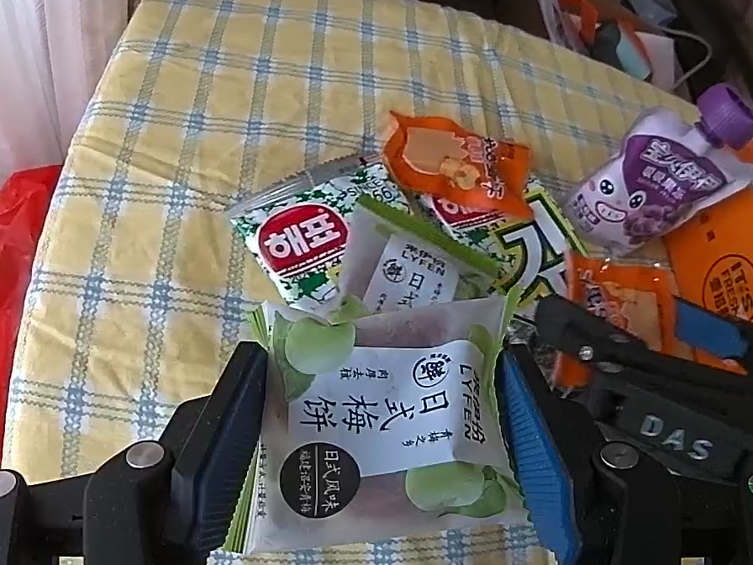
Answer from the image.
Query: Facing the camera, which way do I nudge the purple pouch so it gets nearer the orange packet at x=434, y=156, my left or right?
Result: right
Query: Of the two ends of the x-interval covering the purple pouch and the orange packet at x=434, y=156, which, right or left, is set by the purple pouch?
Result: right
